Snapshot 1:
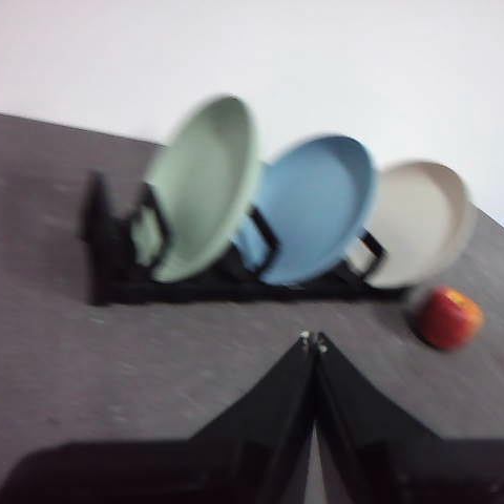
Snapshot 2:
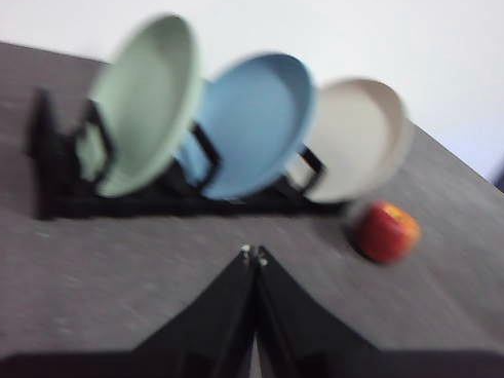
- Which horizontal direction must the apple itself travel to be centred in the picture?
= left
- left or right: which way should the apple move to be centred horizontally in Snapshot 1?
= left
